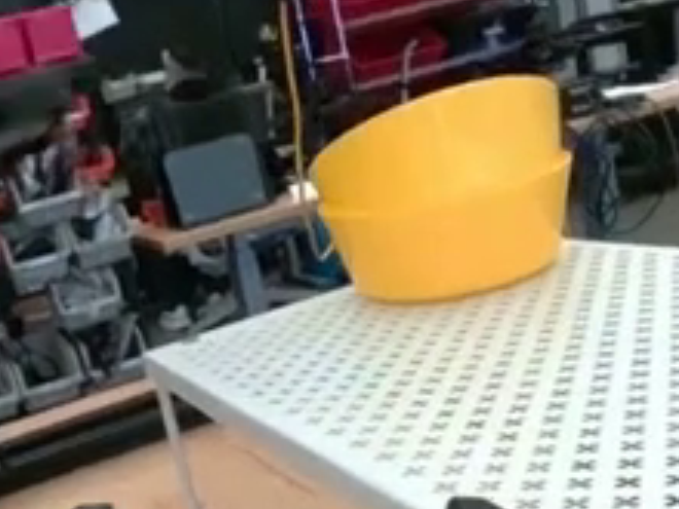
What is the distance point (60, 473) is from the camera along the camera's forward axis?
2.416 ft

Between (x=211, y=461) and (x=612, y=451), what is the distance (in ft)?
1.551

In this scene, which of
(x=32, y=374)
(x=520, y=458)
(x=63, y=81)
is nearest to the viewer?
(x=520, y=458)

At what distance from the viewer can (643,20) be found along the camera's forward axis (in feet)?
15.574

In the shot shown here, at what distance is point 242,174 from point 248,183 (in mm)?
29

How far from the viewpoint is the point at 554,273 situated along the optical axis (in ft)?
1.539

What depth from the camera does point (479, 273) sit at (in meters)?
0.458

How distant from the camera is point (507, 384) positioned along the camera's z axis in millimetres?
341

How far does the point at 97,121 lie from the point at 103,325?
0.521 m

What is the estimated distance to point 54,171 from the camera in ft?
7.959

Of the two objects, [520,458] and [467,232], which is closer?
[520,458]

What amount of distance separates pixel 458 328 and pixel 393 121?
9.8 cm

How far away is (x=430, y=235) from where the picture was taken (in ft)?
1.482

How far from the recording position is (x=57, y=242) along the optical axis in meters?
2.473

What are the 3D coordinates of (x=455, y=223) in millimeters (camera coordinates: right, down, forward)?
(47, -12, 449)

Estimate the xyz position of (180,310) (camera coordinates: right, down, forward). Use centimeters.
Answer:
(-48.3, 16.7, 297.3)

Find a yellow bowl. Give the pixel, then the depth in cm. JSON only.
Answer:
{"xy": [445, 186], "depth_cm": 44.9}

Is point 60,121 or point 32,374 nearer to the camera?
point 60,121
